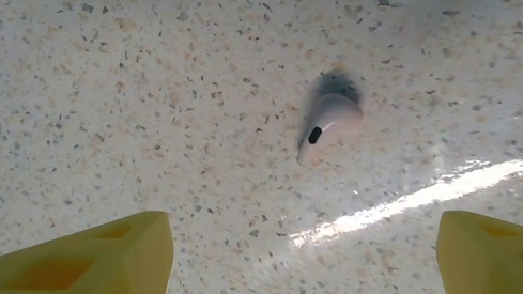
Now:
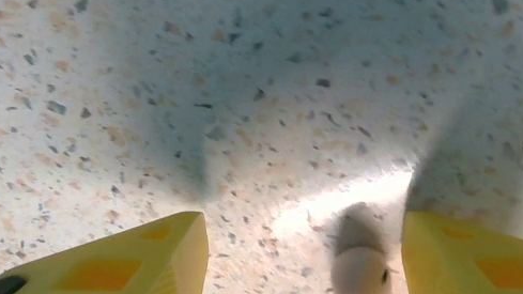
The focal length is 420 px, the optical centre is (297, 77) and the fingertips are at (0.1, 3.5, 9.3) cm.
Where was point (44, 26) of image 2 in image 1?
out of view
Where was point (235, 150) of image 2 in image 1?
[194, 27]
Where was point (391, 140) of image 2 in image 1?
[282, 10]
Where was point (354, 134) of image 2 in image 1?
[261, 8]
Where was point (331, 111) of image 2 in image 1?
out of view
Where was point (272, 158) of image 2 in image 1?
[215, 30]
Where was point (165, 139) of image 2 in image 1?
[152, 23]
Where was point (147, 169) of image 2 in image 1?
[141, 47]
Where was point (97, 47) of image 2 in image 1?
out of view
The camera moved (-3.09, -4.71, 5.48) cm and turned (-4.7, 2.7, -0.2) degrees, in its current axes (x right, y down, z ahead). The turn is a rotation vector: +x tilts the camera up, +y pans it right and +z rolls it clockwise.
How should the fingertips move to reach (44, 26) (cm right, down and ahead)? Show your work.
Same point in image 1: out of view, so can't triangulate
Depth ≈ 9.1 cm
Right of the camera = (x - centre x) · depth / focal length = (44 - 297) · 9.1 / 420 = -5.5 cm
Down from the camera = (y - centre y) · depth / focal length = (26 - 77) · 9.1 / 420 = -1.1 cm
Offset = (right, down, depth) - fingertips = (-5.5, -1.1, 9.1) - (0.1, 3.5, 9.3) = (-5.6, -4.6, -0.2) cm
Between the fingers? no
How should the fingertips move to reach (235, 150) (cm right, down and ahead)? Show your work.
Same point in image 1: (194, 27)
Lens distortion: small
With the camera's turn undone = (194, 27) rotated by (4.7, -2.7, 0.2) degrees = (171, -10)
Disparity in y = -10 - 150 = -160 px
Pixels from centre = -10 - 77 = -87 px
Depth = (focal length · move down - pixels from centre · move ahead) / disparity = (420 · (-4.71) - (-87) · 5.48) / (-160) = (-1978.2 - (-476.76)) / (-160) = -1501.44 / (-160) = 9.4 cm
Right of the camera = (x - centre x) · depth / focal length = (235 - 297) · 9.4 / 420 = -1.4 cm
Down from the camera = (y - centre y) · depth / focal length = (150 - 77) · 9.4 / 420 = 1.6 cm
Offset = (right, down, depth) - fingertips = (-1.4, 1.6, 9.4) - (0.1, 3.5, 9.3) = (-1.5, -1.9, 0.1) cm
Between the fingers? maybe
